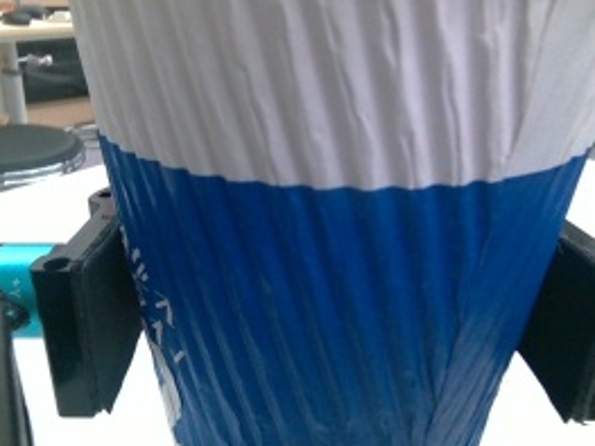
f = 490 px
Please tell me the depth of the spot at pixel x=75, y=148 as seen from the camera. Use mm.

The depth is 1096 millimeters.

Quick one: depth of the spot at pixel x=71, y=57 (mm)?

Approximately 2434 millimeters.

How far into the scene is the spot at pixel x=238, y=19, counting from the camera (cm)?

It's about 4.4 centimeters away.

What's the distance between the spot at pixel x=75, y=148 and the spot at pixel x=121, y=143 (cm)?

Best guess: 115.7 centimeters.

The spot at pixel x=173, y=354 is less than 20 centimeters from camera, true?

Yes.

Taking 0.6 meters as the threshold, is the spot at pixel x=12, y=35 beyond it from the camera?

Yes.

